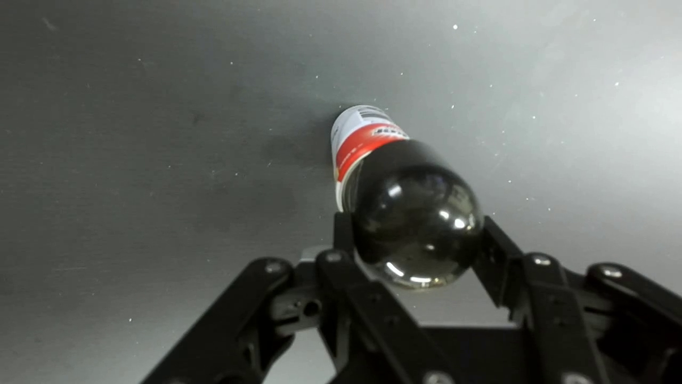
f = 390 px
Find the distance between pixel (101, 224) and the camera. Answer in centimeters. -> 34.1 cm
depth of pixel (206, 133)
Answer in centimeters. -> 31.8 cm
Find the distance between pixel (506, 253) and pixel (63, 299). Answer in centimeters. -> 40.2 cm
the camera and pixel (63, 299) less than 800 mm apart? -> Yes
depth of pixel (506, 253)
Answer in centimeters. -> 13.1 cm
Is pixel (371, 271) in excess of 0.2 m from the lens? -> No
